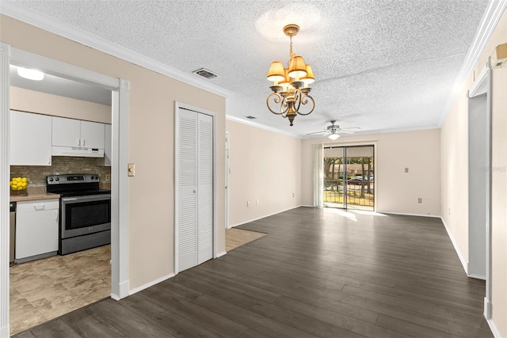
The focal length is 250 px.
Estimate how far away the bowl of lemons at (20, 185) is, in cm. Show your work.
Edges: (9, 183), (28, 183)
Real size ≈ 28.8 cm
Size in the image = 28 − 9 = 19 px
Depth = focal length × real size / size in the image = 250 × 28.8 / 19 = 378.9 cm
